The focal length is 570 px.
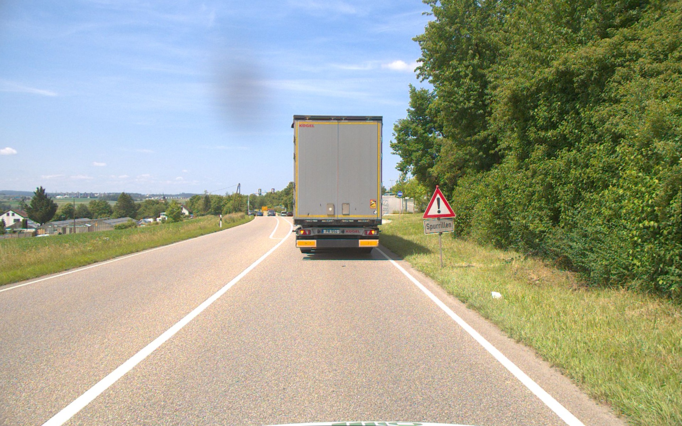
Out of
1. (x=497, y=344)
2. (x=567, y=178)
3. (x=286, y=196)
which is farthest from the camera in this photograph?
(x=286, y=196)

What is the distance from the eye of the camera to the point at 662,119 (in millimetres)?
8828

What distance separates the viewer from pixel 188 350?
604 cm

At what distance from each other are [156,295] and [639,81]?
9.05 metres

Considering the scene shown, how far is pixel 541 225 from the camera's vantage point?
14.0 m

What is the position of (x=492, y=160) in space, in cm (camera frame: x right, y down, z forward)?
(646, -206, 2531)

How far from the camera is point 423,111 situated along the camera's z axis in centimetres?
4490

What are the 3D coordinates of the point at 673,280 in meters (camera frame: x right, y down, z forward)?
(4.93, 1.02, 8.65)

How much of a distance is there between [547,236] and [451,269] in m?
3.16

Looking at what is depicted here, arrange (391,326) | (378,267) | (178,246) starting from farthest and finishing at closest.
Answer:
(178,246) → (378,267) → (391,326)

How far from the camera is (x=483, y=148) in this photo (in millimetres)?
24649

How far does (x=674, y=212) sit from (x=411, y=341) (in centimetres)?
488

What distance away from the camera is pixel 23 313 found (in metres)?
8.69

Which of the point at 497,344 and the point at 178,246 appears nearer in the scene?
the point at 497,344

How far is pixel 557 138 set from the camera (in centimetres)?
1393

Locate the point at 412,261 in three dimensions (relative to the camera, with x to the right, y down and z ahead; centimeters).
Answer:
(177, 134, 1544)

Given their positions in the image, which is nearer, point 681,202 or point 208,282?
point 681,202

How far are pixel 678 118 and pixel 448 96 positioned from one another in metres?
17.1

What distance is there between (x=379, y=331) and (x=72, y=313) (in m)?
4.72

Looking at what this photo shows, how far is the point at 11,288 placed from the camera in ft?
38.9

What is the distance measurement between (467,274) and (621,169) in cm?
351

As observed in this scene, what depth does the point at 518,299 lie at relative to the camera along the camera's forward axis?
29.6 ft

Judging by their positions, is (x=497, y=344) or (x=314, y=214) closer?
(x=497, y=344)
